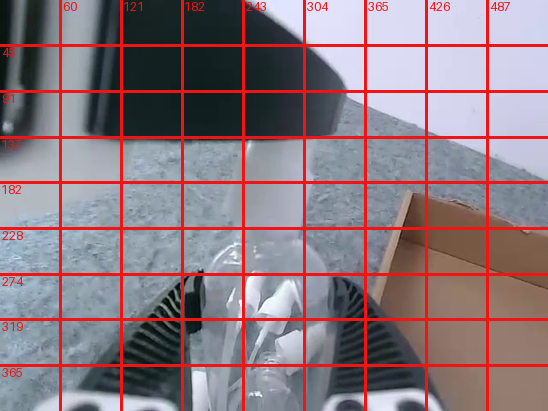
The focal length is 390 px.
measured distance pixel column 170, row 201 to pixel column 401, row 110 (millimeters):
382
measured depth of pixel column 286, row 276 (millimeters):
119
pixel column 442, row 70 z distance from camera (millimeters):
505
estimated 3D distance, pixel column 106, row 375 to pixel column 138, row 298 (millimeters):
203
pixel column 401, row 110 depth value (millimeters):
567
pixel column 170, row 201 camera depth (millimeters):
336
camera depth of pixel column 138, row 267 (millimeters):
288
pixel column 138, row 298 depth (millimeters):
271
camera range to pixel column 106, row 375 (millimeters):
81
